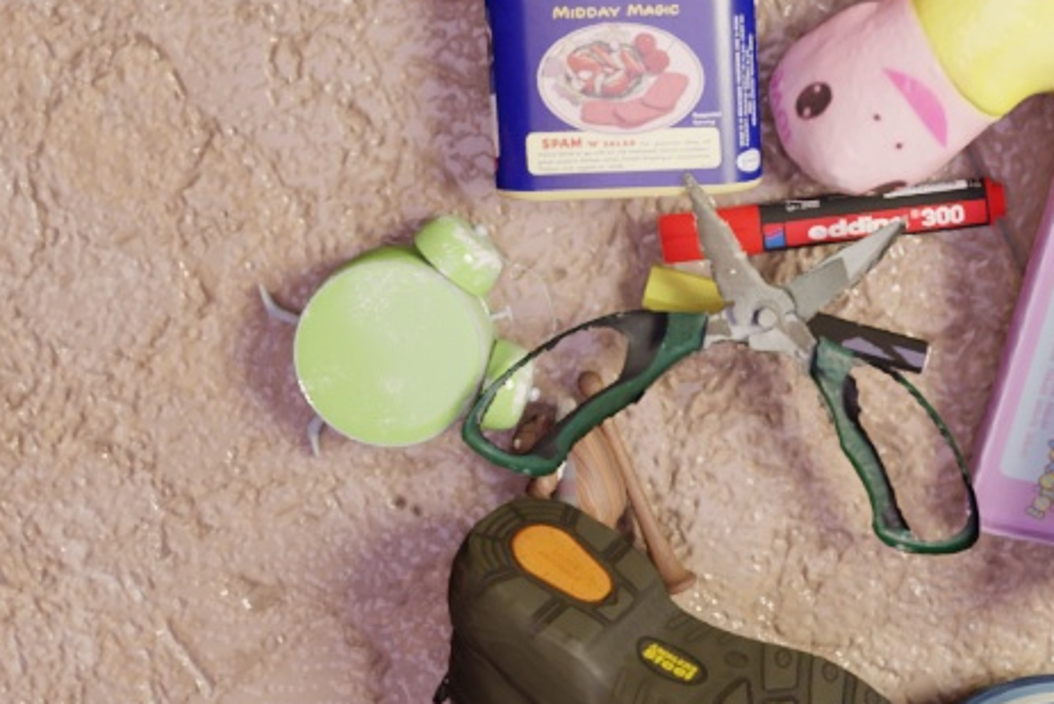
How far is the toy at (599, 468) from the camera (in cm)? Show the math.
Edge pixels: (579, 373), (677, 594)
Real size ≈ 10.3 cm
Size in pixels = sqrt((677 - 579)^2 + (594 - 373)^2) = 242 px
Focal length ≈ 2090 px
Distance from the camera = focal length * real size / size in pixels = 2090 * 10.3 / 242 = 89.0 cm
